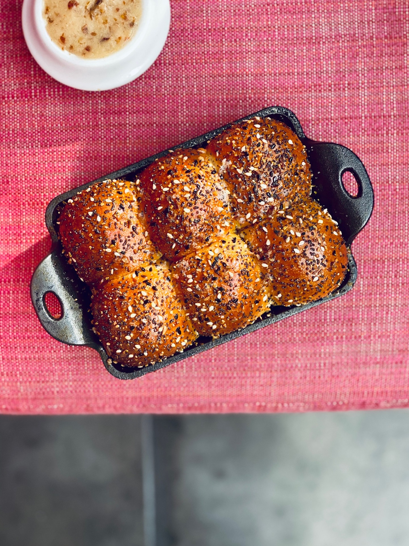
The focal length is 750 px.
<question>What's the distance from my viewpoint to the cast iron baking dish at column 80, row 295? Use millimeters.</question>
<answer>460 mm</answer>
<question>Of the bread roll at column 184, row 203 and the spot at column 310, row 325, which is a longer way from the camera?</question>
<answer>the spot at column 310, row 325</answer>
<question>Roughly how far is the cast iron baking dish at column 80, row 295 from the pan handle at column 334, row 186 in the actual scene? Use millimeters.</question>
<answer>168 mm</answer>
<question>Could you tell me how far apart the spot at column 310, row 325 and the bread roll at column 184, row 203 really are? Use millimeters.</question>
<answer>132 mm</answer>
